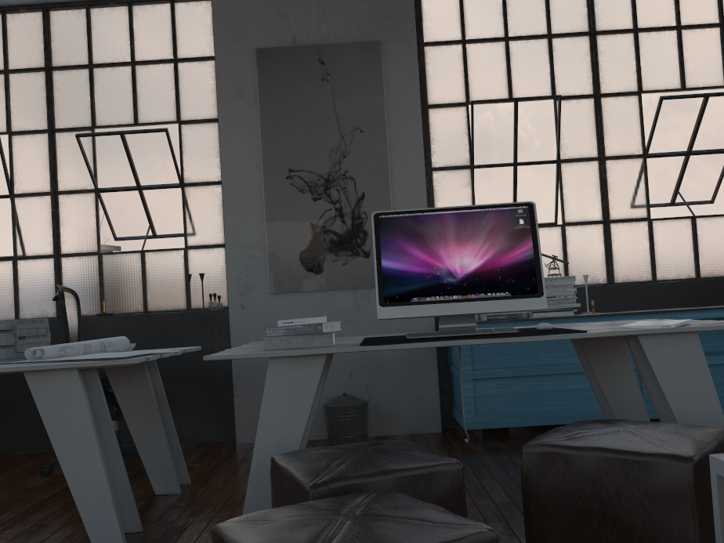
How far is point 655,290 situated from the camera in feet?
15.6

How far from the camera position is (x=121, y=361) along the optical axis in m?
2.53

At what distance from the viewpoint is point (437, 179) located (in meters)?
4.96

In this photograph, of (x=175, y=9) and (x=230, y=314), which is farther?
(x=175, y=9)

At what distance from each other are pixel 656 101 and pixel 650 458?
34.8 metres

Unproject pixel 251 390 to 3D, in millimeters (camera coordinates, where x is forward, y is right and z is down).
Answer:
(4560, -727, 787)

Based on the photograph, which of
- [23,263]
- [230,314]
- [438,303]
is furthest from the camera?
[23,263]

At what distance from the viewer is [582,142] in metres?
4.97

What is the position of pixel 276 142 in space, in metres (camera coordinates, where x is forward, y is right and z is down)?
(4.64, -0.57, -0.86)

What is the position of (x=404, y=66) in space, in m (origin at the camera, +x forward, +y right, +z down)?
(4.68, 0.28, -1.36)

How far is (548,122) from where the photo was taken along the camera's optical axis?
4880 millimetres

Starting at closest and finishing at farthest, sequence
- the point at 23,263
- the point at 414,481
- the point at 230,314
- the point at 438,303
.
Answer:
the point at 414,481 < the point at 438,303 < the point at 230,314 < the point at 23,263

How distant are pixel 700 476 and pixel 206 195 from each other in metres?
3.93

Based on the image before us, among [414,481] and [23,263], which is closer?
[414,481]

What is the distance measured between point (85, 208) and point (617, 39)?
399 centimetres

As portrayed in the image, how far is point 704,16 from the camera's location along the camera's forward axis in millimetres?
5019

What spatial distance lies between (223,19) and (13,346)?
2661 mm

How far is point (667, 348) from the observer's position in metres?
2.59

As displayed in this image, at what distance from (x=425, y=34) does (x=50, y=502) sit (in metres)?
3.83

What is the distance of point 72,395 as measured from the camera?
2587mm

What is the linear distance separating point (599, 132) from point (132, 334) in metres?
3.55

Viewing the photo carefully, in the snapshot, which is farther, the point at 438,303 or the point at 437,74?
the point at 437,74

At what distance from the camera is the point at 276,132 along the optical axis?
4642mm
